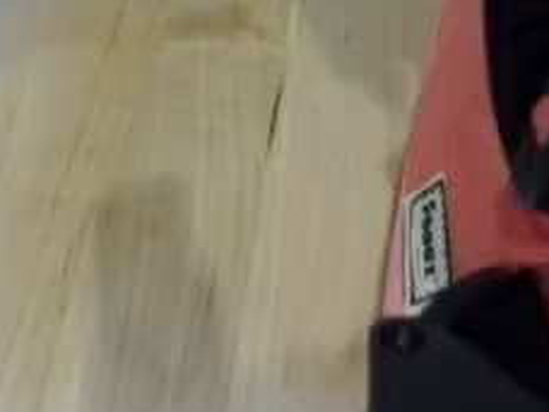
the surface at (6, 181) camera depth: 31.4cm.
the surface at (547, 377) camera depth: 15.9cm.
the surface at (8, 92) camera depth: 33.2cm.
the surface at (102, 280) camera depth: 29.4cm.
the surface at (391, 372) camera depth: 15.4cm.
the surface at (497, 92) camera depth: 16.4cm.
